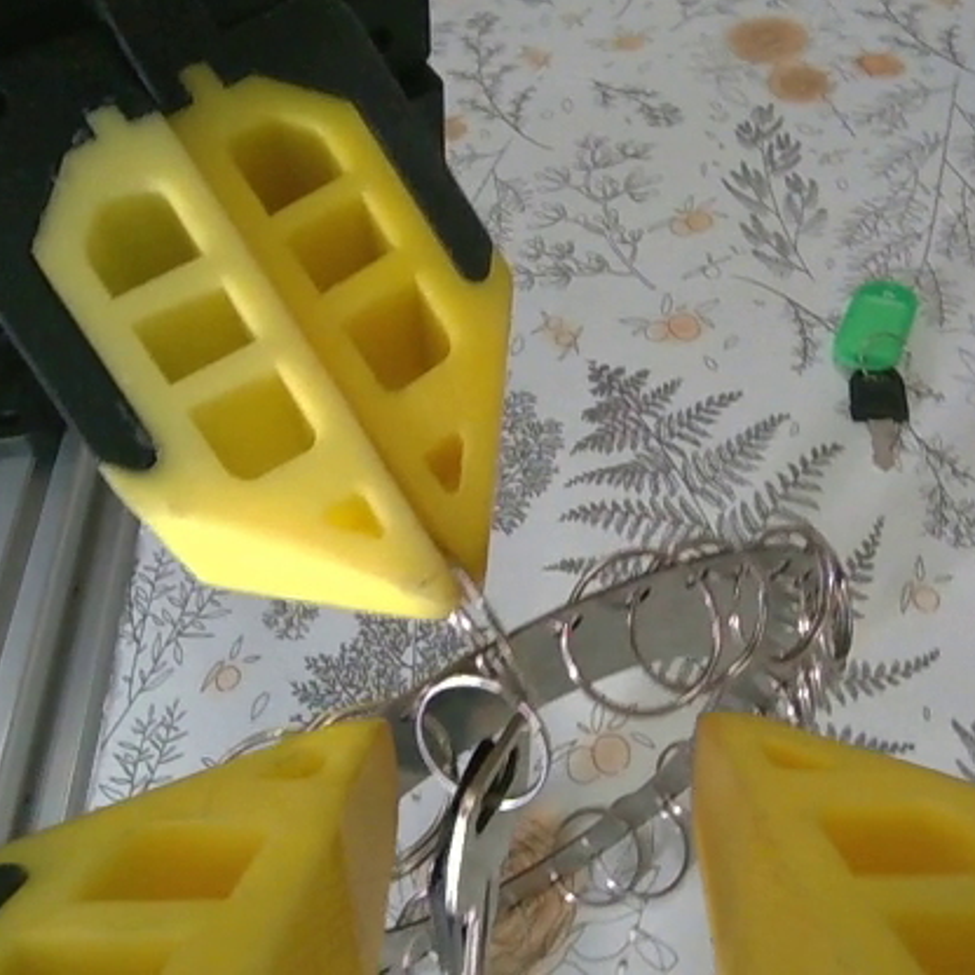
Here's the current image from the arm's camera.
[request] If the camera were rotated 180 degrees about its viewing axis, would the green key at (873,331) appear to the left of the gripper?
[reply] yes
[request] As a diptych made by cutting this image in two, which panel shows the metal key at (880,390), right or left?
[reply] right
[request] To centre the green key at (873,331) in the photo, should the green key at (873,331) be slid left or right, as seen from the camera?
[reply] left
